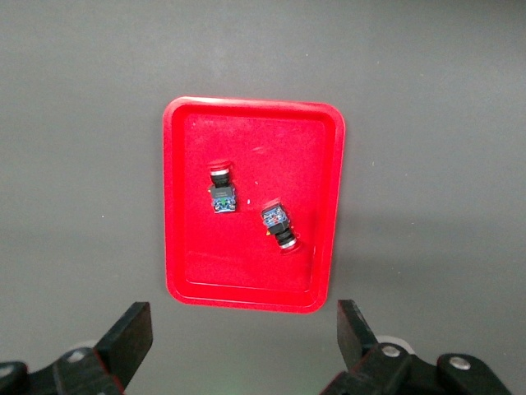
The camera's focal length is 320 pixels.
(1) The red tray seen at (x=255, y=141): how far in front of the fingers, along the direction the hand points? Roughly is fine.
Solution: ~34 cm.
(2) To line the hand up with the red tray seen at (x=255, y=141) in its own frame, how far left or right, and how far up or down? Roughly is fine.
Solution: 1 cm to the left / 13 cm up.
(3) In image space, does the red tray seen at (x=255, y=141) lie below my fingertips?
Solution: No.
